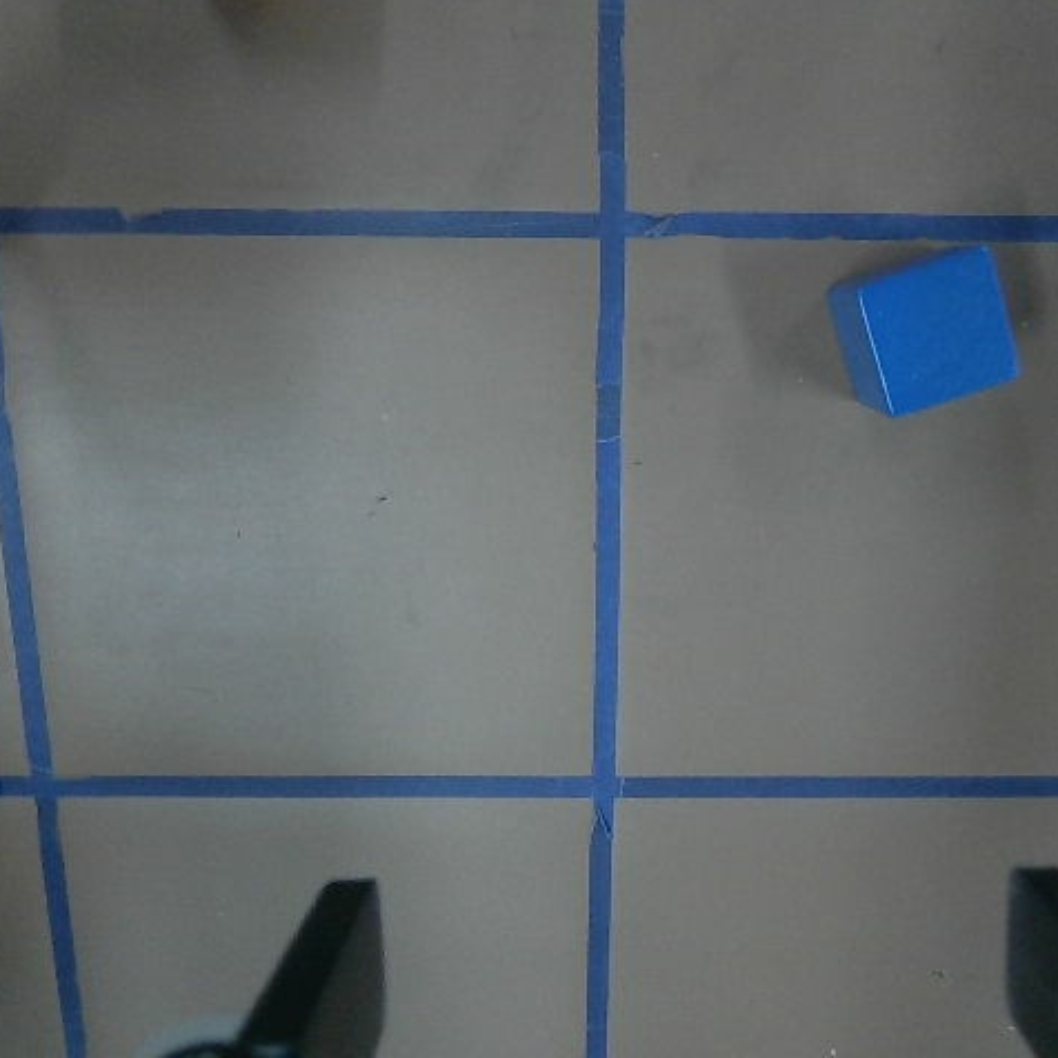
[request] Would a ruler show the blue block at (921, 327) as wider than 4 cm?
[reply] Yep.
